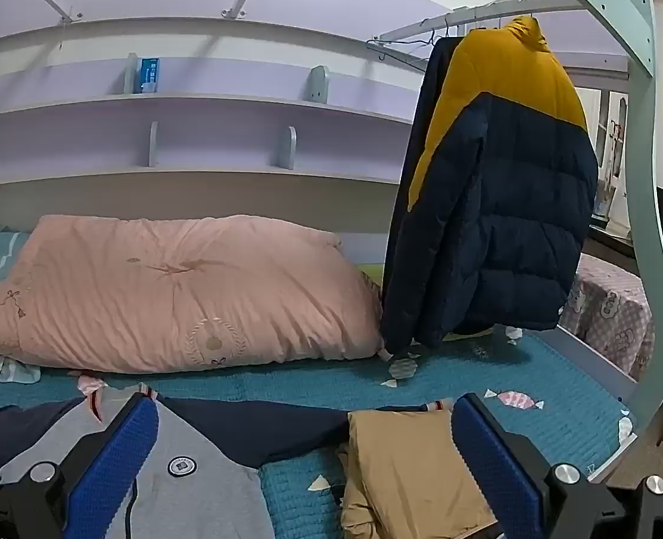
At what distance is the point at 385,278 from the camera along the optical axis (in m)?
0.85

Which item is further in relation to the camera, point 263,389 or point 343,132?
point 343,132

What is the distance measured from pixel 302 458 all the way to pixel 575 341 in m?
0.88

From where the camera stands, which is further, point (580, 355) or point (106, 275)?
point (580, 355)

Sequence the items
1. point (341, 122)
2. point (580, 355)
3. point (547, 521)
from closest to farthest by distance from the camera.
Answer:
1. point (547, 521)
2. point (580, 355)
3. point (341, 122)

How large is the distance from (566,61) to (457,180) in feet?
2.42

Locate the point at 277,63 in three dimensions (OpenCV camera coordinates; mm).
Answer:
(-168, -705, 1101)

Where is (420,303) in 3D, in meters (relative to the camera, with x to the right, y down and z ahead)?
(0.176, 0.065, 0.703)

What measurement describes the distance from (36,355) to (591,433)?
1.22 m

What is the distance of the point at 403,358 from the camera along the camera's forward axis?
885 millimetres

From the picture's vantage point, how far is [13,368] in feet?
1.79

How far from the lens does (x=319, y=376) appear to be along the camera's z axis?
2.533ft

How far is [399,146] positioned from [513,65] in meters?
0.76

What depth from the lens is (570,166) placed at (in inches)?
27.09

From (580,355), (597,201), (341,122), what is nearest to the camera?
(580,355)

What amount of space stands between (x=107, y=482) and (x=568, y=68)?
128.0 centimetres

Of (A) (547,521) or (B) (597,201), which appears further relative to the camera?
(B) (597,201)

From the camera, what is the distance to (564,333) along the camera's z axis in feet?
3.16

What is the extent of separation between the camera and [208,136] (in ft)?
3.58

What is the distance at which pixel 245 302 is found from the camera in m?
0.71

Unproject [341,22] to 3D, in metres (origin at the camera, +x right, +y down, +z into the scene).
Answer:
(0.053, -0.890, 1.107)

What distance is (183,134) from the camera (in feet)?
3.47

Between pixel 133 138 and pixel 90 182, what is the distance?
0.20m
